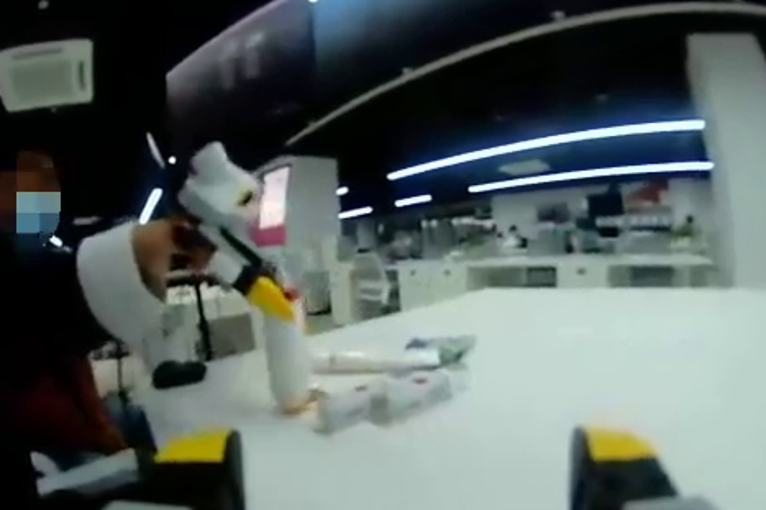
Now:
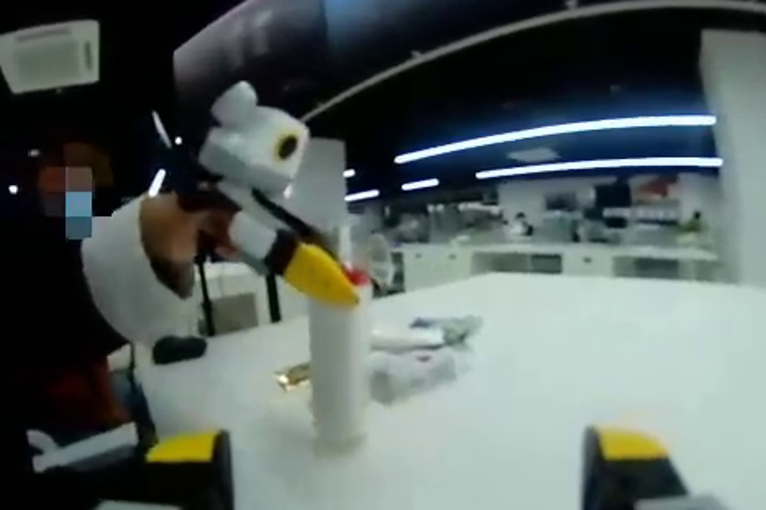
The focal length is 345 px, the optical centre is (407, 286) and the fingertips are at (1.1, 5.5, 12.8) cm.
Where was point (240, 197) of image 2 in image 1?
[212, 235]
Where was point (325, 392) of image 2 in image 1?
[326, 416]
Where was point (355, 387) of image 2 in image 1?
[354, 411]
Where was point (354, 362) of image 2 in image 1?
[352, 385]
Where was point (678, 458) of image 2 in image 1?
[668, 461]
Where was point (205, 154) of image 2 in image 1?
[183, 196]
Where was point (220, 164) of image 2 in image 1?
[195, 207]
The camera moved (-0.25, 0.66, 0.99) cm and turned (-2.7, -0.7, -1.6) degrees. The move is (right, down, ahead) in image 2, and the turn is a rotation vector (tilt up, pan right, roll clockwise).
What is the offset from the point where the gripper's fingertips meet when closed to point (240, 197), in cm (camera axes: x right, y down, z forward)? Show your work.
Same point in image 1: (212, 235)
Lens distortion: too large to triangulate
Estimated depth ≈ 23.0 cm
Right of the camera ≈ -12.5 cm
Down from the camera ≈ -6.6 cm
Offset = (right, down, depth) − fingertips = (-12.5, -6.6, 23.0) − (1.1, 5.5, 12.8) = (-13.6, -12.1, 10.2) cm
Would the fingertips close on that exact spot? no
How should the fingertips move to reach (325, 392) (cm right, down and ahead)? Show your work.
Same point in image 1: (326, 416)
Lens distortion: small
Corrected for the turn = (326, 416) rotated by (2.7, 0.7, 1.6) degrees = (328, 395)
Shift in x = 328 − 325 = 3 px, too small to triangulate
Estimated depth ≈ 23.8 cm
Right of the camera ≈ -6.0 cm
Down from the camera ≈ 7.8 cm
Offset = (right, down, depth) − fingertips = (-6.0, 7.8, 23.8) − (1.1, 5.5, 12.8) = (-7.1, 2.3, 11.0) cm
Would the fingertips close on that exact spot? no
